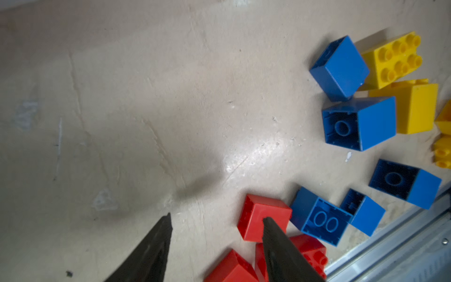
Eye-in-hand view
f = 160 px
Operator: Would the claim 'the blue lego at (359, 121) sits to the left of the red lego at (260, 207) from the camera's view' be a mistake? Answer in JSON.
Robot: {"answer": "yes"}
Operator: If a horizontal line swept up the image from its bottom edge, which would it touch first, the blue lego at (359, 121) or the red lego at (260, 207)? Answer in JSON.
Robot: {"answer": "the red lego"}
Operator: Turn the image upside down: which of the red lego at (260, 207) or the blue lego at (359, 121) would now appear higher? Answer in JSON.
Robot: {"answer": "the red lego"}
Operator: Which of the two gets the smaller horizontal pixel coordinate, the blue lego at (359, 121) or the red lego at (260, 207)? Answer in JSON.
Robot: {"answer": "the red lego"}
Operator: In a right-to-left scan of the image, is the red studded plastic brick at (307, 244) met before or after the midpoint? Answer in JSON.
Robot: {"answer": "before"}
